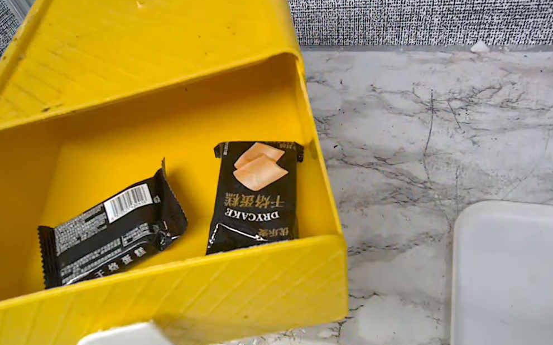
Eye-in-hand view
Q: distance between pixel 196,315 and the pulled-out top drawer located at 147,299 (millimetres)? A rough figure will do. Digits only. 23
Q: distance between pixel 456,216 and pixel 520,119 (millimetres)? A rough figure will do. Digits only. 148
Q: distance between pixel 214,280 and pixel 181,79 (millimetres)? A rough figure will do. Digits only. 103
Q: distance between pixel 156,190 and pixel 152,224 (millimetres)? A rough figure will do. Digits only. 20
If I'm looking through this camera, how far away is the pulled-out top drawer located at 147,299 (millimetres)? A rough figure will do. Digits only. 134
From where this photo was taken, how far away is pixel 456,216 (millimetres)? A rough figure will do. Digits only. 367
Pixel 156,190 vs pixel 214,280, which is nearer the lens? pixel 214,280
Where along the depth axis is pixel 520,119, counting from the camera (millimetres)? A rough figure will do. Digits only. 433
